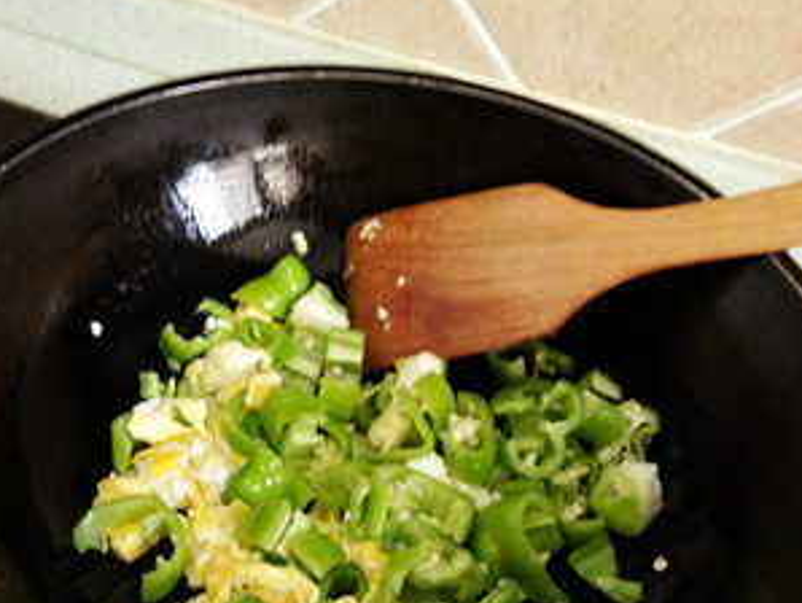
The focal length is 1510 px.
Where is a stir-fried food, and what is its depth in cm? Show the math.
Pixel: (353, 518)
Endpoints: (84, 550), (655, 464)
Size in the image = sqrt((655 - 84)^2 + (550 - 464)^2) = 577 px
Real size: about 19.1 cm
Depth = focal length * real size / size in the image = 1510 * 19.1 / 577 = 50.0 cm
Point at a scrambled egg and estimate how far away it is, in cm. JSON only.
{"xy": [240, 569], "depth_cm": 48.6}
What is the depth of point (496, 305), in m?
0.524
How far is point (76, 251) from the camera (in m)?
0.524
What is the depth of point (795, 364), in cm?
47.7
